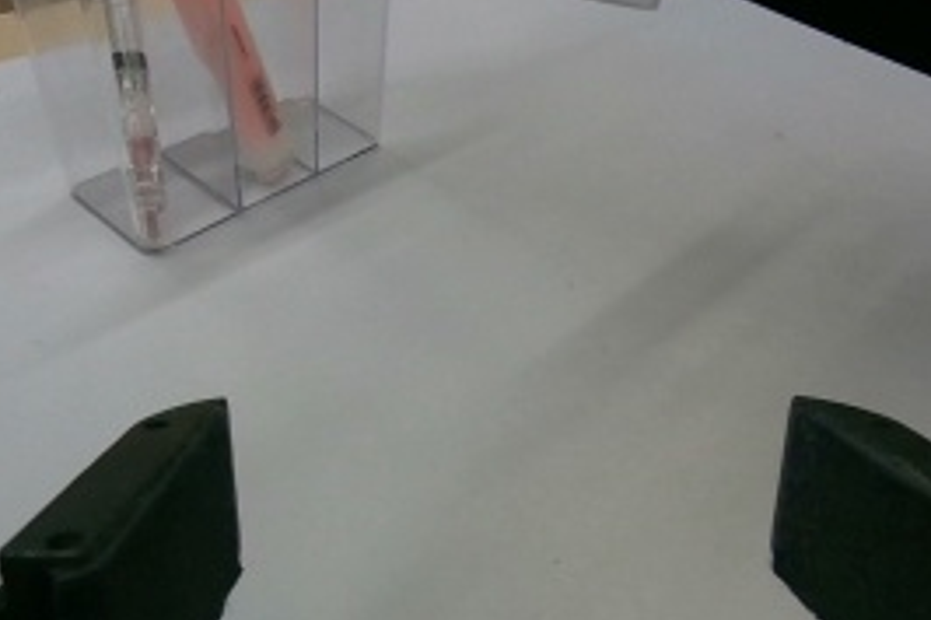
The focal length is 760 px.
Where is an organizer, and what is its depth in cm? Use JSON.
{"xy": [208, 64], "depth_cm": 25.5}
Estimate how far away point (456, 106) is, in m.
0.388
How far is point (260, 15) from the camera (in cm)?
26.1
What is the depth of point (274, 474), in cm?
22.7
